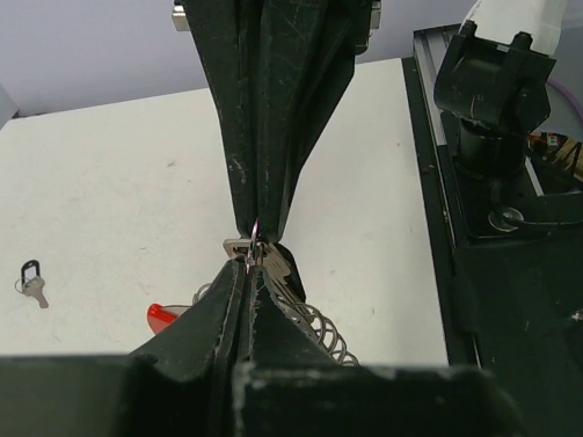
[request] Depth of the spot at pixel (492, 170) from the viewer? No need to be exact.
[reply] The spot at pixel (492, 170) sits about 467 millimetres away.
[request] Of the two, the spot at pixel (209, 99) and the spot at pixel (231, 124), which one is farther back?
[reply] The spot at pixel (209, 99) is further.
[request] From this vantage point, how far off is the spot at pixel (241, 228)? No need to be exact.
[reply] Its depth is about 147 millimetres.
[request] How far are the spot at pixel (241, 228) and the spot at pixel (164, 301) from each other? No need to be exact.
[reply] Looks like 343 millimetres.
[request] If I drew a straight line from the spot at pixel (209, 99) to the spot at pixel (231, 124), how long would it be? No need to be exact.
[reply] ~604 millimetres
[request] Say the depth of the spot at pixel (164, 301). No need to be exact.
[reply] I'd estimate 460 millimetres.
[request] Give an estimate of the distance between the spot at pixel (494, 227) and the spot at pixel (492, 170). No need to be exact.
[reply] Estimated: 65 millimetres.
[request] What's the camera's distance to the spot at pixel (1, 276)? No need to be exact.
[reply] About 532 millimetres.
